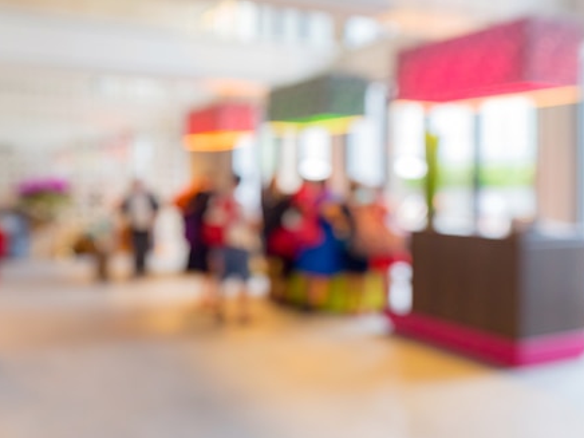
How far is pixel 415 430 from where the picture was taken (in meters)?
3.73

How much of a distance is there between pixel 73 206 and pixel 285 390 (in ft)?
31.4

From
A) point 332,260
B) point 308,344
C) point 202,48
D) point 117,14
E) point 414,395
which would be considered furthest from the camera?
point 117,14

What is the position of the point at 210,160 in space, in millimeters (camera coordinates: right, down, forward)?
(-1784, -1296, 14082)

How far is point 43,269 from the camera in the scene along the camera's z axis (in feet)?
34.3

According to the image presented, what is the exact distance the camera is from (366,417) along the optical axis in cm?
392

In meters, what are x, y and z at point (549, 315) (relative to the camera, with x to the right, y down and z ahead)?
(1.98, 0.74, 5.16)

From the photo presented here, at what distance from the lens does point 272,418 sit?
3.86 meters

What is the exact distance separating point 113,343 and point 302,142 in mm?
6647

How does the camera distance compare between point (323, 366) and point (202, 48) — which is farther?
point (202, 48)

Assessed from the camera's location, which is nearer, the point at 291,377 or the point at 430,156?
the point at 291,377

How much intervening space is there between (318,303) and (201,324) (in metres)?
1.35

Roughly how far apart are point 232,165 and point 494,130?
681cm

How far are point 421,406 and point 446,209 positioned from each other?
4.54 meters

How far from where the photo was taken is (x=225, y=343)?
563cm

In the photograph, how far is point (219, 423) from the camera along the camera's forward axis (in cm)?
376

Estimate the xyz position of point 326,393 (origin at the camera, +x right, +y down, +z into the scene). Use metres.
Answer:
(0.22, 1.16, 4.35)

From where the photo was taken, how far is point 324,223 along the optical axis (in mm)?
6830

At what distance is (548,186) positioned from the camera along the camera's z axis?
6910mm

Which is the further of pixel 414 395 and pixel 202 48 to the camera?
pixel 202 48

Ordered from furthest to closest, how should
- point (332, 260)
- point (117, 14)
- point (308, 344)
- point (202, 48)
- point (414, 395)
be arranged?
point (117, 14) → point (202, 48) → point (332, 260) → point (308, 344) → point (414, 395)

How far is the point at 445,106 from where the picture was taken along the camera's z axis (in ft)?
19.5

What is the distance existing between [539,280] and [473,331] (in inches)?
26.1
